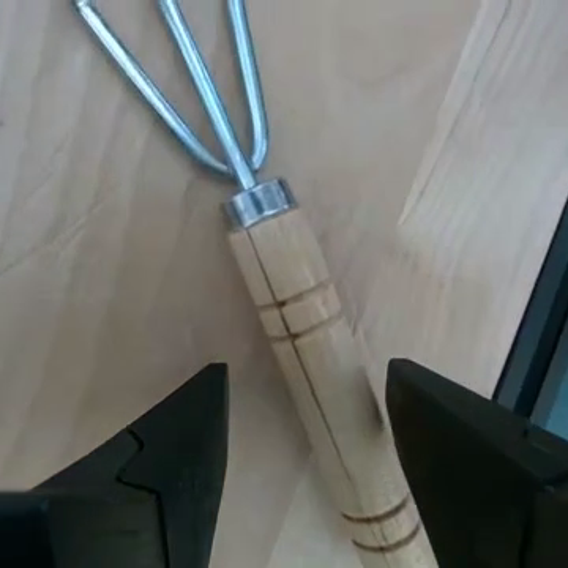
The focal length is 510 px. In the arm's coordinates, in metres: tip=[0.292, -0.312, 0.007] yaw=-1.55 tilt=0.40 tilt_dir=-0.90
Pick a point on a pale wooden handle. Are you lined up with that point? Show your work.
Pale wooden handle: pixel (278, 253)
Spot straight below the gripper: (303, 378)
Offset right in the picture: about -0.007 m
Offset up in the picture: about 0.027 m
Picture right, in the arm's axes = (cos(yaw), sin(yaw)) = (cos(-1.55), sin(-1.55)) = (0.021, -1.000)
Picture up, in the arm's axes = (-sin(yaw), cos(yaw)) = (1.000, 0.021)
Move = offset right * picture right + offset up * picture up = -0.007 * (0.021, -1.000) + 0.027 * (1.000, 0.021) = (0.027, 0.008) m
New position = tip + move = (0.292, -0.312) + (0.027, 0.008) = (0.319, -0.304) m
Distance to move = sqrt(0.027^2 + 0.008^2) = 0.028 m
Lined up (within 0.02 m)? 0.028 >= 0.02, so no
